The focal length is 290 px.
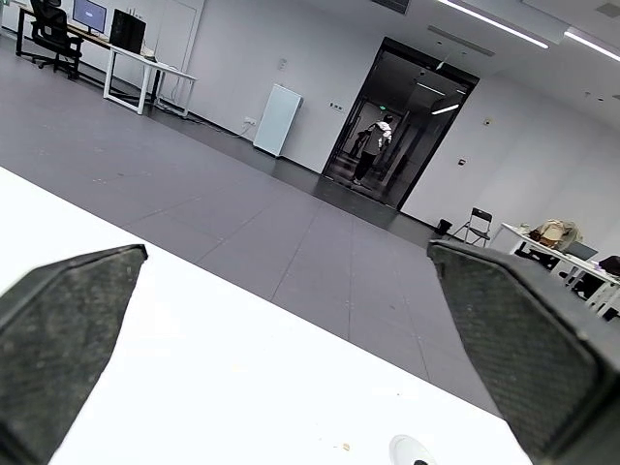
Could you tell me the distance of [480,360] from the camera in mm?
73

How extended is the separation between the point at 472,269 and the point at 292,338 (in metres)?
0.34

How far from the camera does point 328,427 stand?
30.2cm

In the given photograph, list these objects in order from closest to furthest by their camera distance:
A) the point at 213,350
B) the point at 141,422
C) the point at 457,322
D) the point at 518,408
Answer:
the point at 518,408
the point at 457,322
the point at 141,422
the point at 213,350

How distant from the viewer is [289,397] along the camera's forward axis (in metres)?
0.31

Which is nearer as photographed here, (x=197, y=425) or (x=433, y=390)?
(x=197, y=425)

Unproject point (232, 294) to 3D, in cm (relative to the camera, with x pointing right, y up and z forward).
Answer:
(-9.9, -7.5, 41.4)

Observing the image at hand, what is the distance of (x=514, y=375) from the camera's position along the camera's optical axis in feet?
0.20

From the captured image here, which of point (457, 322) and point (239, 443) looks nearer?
point (457, 322)

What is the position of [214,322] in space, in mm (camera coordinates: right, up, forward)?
(-108, -99, 358)

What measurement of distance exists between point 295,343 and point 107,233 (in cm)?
30.3

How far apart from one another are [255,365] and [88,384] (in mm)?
279

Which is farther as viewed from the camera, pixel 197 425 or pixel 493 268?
pixel 197 425

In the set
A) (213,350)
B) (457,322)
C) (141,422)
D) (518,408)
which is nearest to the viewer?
(518,408)

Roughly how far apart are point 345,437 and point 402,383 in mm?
140

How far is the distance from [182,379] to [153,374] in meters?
0.03

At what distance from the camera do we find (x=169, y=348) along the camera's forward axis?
304 millimetres

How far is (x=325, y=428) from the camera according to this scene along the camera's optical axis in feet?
0.98

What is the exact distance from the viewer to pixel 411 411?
366 millimetres

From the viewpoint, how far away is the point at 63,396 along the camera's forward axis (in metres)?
0.06

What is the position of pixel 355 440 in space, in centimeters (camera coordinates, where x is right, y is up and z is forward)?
(5.4, -20.5, 30.2)

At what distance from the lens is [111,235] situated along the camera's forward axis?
0.41m
